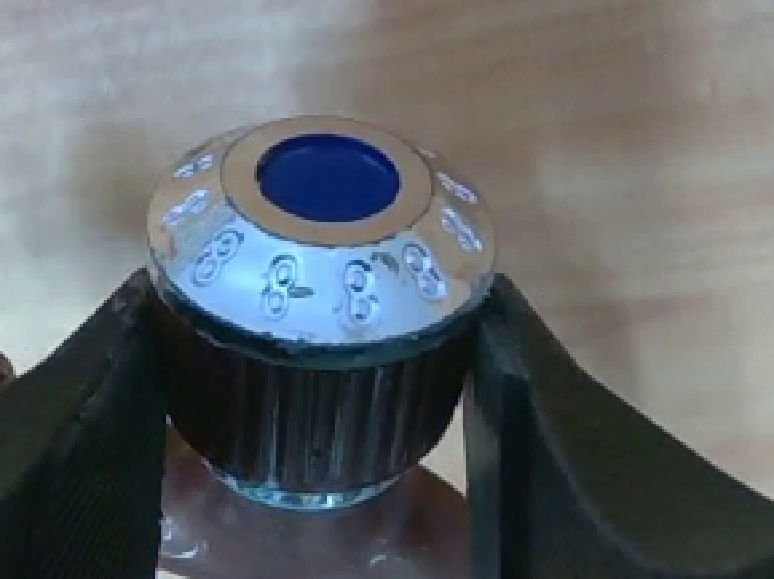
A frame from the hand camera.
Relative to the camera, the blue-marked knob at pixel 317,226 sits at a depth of 0.12 m.
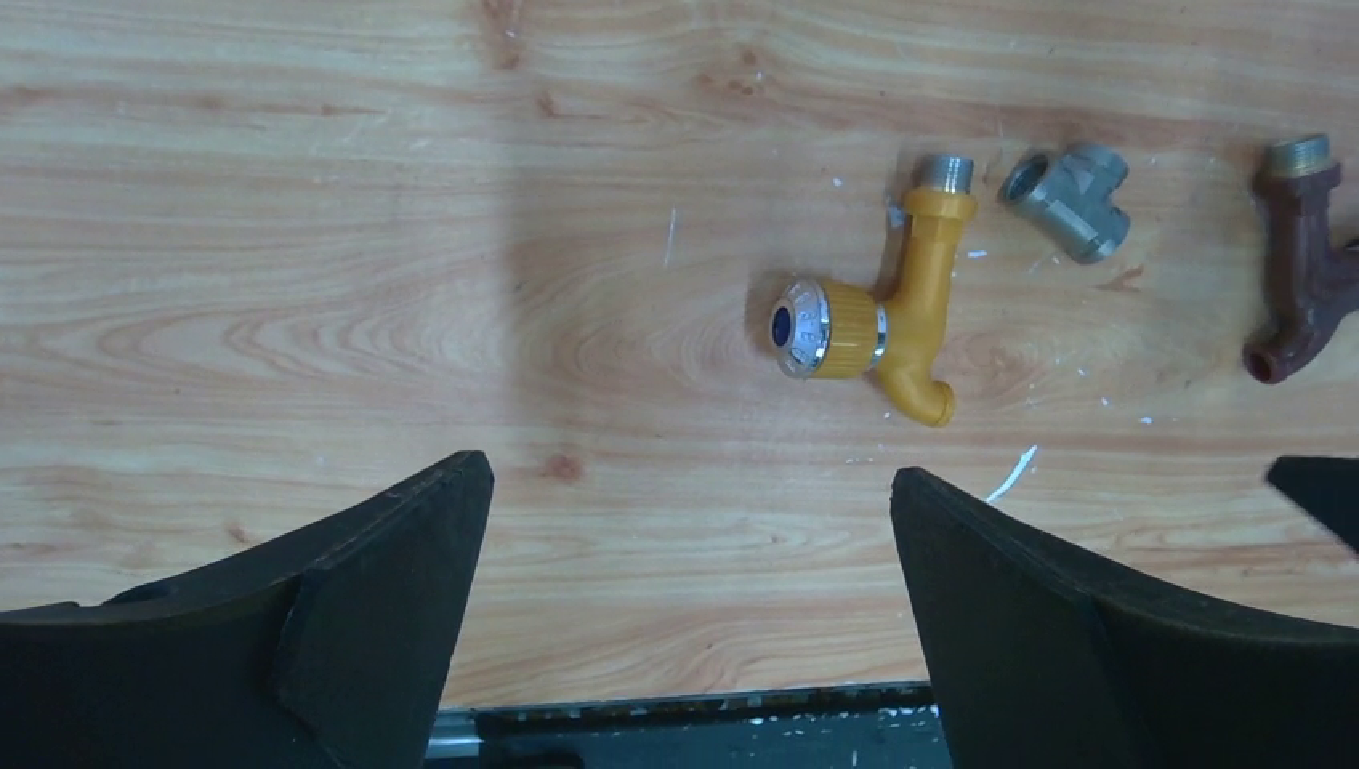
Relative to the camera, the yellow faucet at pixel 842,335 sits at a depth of 0.25 m.
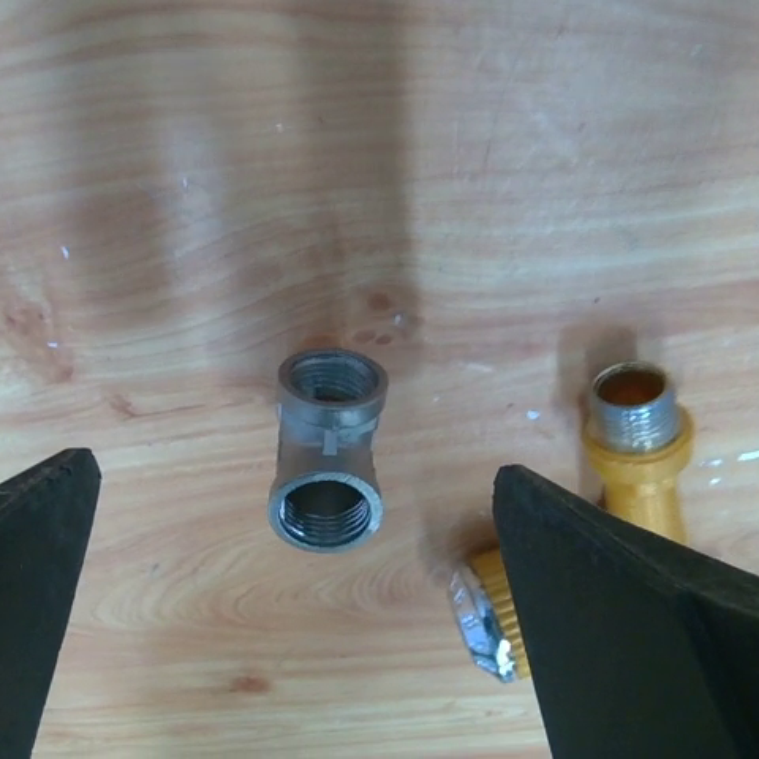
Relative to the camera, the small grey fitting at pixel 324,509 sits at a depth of 0.16 m.
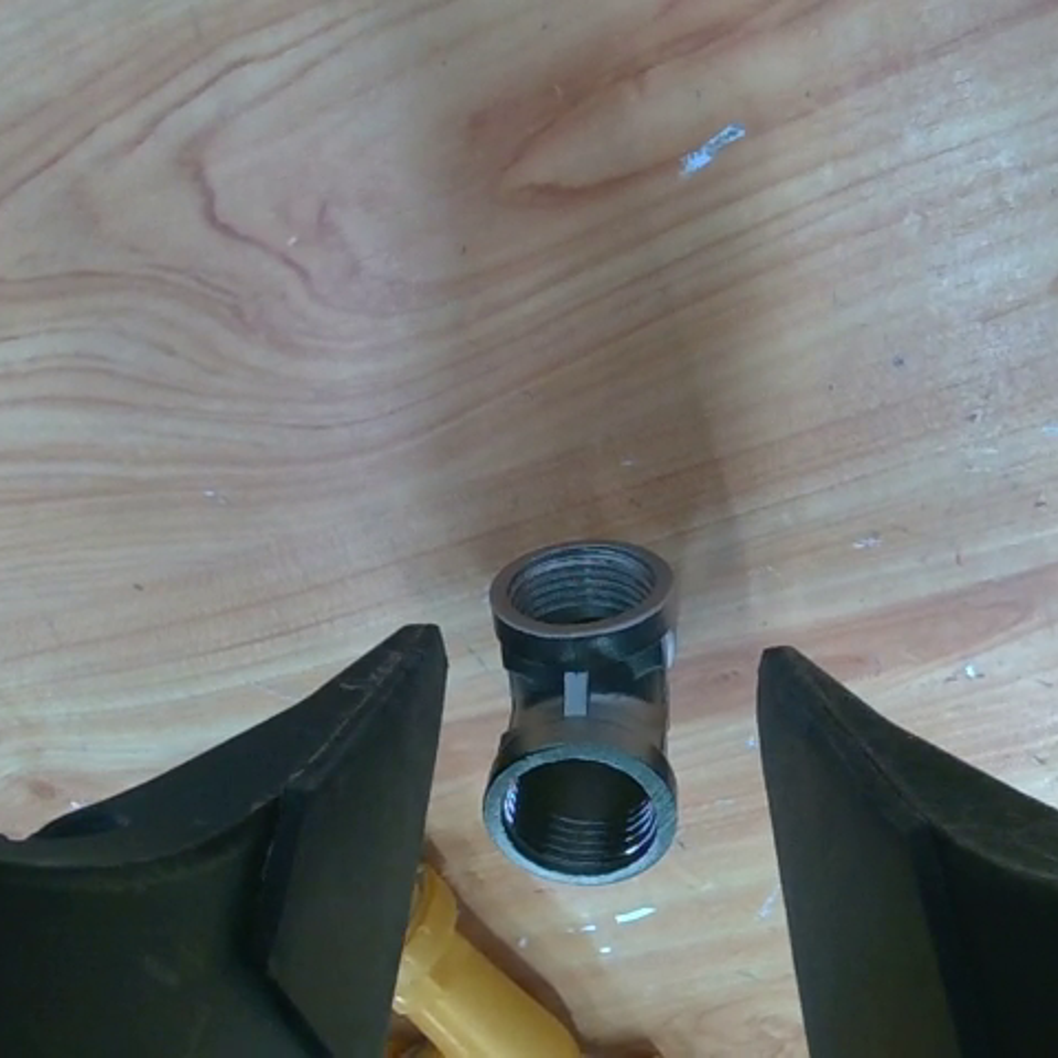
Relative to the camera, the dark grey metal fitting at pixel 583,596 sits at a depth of 0.14 m.
